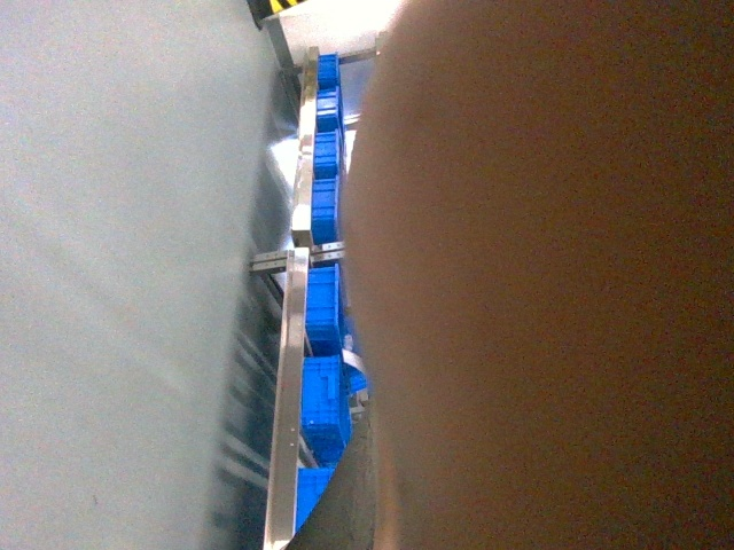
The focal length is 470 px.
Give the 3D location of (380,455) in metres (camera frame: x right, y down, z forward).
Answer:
(0.000, 0.028, 0.075)

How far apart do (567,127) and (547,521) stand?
0.041 meters

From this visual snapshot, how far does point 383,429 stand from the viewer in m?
0.073

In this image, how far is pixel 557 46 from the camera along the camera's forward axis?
0.046 metres

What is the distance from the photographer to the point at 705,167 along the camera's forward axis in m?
0.043

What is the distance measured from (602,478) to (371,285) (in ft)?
0.121

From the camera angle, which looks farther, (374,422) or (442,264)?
(374,422)

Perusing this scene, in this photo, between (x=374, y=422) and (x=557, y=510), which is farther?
(x=374, y=422)

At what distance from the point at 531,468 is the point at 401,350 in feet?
0.070

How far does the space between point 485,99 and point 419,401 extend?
3.7 centimetres

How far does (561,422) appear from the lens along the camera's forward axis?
0.048m

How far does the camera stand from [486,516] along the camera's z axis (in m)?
0.053

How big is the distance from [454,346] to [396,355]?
0.039ft

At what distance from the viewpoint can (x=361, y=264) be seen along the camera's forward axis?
6.9 cm

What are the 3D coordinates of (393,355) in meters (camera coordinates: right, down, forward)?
(0.002, 0.010, 0.064)

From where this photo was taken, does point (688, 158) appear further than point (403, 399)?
No

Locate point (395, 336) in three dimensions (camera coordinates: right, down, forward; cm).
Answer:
(0.2, 0.7, 6.2)

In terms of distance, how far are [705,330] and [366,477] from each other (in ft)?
0.193

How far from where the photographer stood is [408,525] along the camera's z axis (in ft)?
0.211

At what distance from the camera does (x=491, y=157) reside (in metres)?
0.050

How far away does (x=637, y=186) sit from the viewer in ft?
0.144
